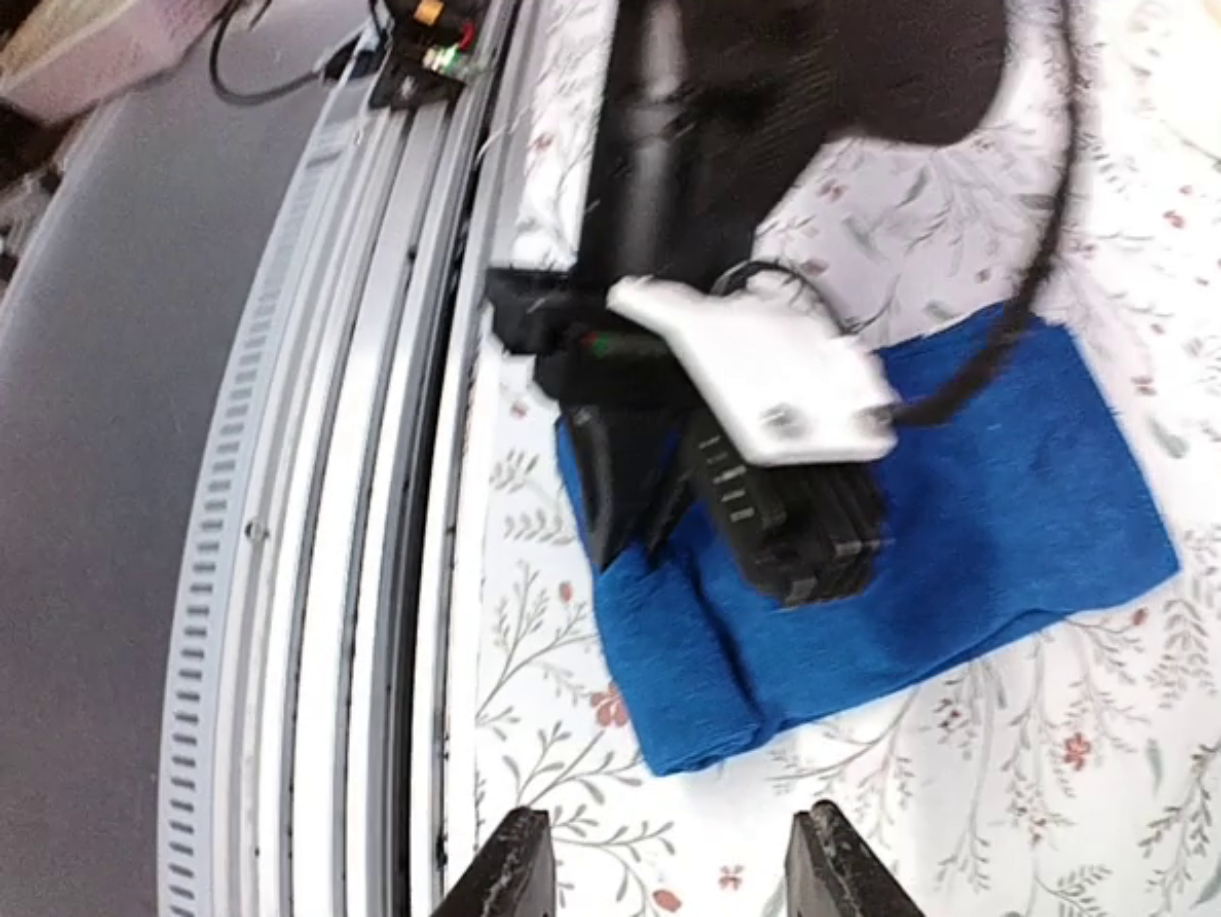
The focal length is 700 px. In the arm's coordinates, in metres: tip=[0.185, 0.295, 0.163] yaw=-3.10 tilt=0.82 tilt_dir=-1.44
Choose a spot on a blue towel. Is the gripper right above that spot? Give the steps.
Blue towel: pixel (1024, 521)
Going straight down, the gripper lands at: (713, 778)
Gap right in the image ≈ 0.128 m
Gap up in the image ≈ 0.088 m
Image right, in the arm's axes = (cos(yaw), sin(yaw)) = (cos(-3.10), sin(-3.10)) = (-0.999, -0.042)
Image up, in the arm's axes = (-sin(yaw), cos(yaw)) = (0.042, -0.999)
Move = gap right * image right + gap up * image up = 0.128 * (-0.999, -0.042) + 0.088 * (0.042, -0.999) = (-0.124, -0.093) m
Target = tip + move = (0.185, 0.295) + (-0.124, -0.093) = (0.061, 0.202) m
Length of the move = sqrt((-0.124)^2 + (-0.093)^2) = 0.155 m
Lined up (within 0.02 m)? 0.155 >= 0.02, so no
